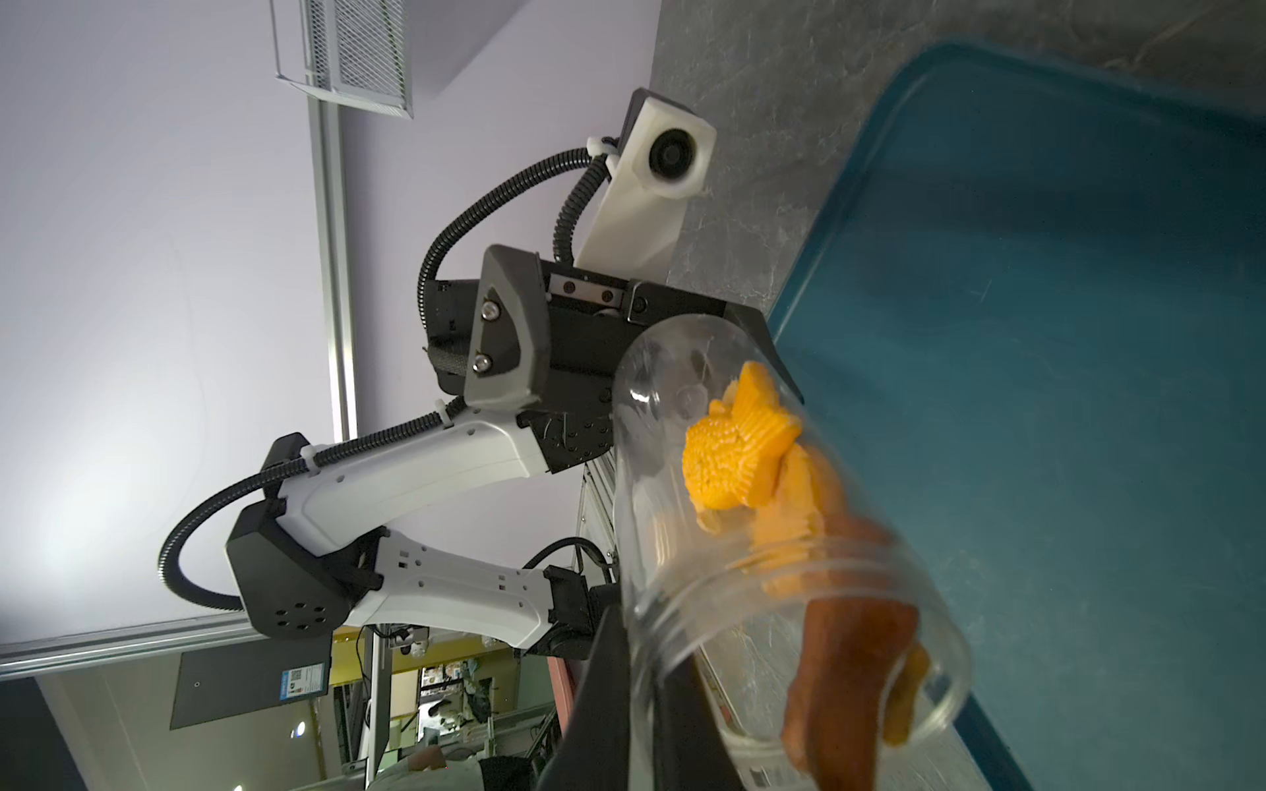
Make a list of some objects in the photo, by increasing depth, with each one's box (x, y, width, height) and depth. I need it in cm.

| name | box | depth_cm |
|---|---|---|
| blue tray | [770, 44, 496, 747] | 18.7 |
| white wire basket | [270, 0, 142, 118] | 40.2 |

